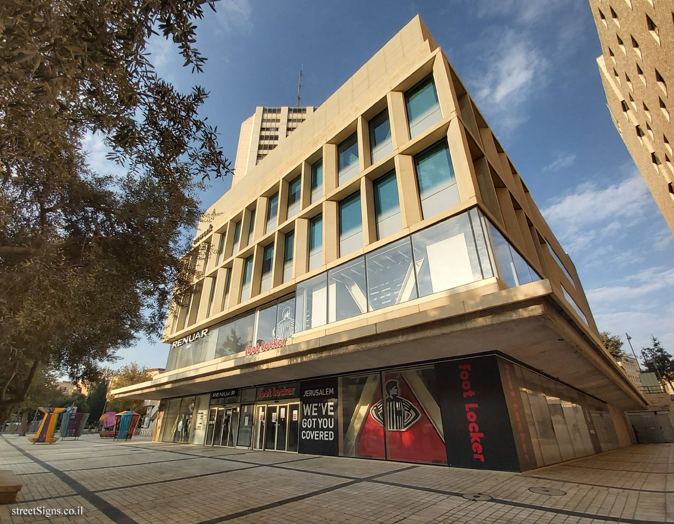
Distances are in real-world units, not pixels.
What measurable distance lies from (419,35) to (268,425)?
2132 centimetres

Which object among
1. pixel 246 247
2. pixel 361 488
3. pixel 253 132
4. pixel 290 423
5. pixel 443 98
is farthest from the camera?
pixel 253 132

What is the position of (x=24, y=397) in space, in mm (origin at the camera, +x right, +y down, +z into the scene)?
(-10675, 4639, 10531)

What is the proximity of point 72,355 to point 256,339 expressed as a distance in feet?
25.8

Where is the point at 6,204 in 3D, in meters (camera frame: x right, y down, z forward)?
(-5.76, -1.00, 5.37)

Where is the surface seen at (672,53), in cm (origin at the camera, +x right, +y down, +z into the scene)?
(1386, -862, 1273)

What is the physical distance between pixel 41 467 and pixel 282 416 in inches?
361

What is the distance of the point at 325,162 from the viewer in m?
17.1

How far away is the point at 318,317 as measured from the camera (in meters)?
13.8

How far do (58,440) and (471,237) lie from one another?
34052mm

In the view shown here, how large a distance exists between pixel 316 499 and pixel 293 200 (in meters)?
16.1

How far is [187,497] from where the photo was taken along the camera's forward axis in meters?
6.46

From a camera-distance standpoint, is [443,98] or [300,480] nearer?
[300,480]

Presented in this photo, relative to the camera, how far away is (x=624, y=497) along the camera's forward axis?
6.05 m

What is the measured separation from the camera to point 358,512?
17.7 ft

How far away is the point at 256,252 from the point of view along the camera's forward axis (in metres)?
20.1

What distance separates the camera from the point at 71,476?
8.62 meters

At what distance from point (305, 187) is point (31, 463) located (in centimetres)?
1649

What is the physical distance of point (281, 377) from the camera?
1545 cm

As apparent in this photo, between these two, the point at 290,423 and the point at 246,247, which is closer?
the point at 290,423

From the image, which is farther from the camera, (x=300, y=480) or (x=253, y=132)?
(x=253, y=132)

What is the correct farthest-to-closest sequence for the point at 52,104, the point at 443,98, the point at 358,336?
the point at 443,98 → the point at 358,336 → the point at 52,104

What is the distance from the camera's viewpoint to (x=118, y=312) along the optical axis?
938 cm
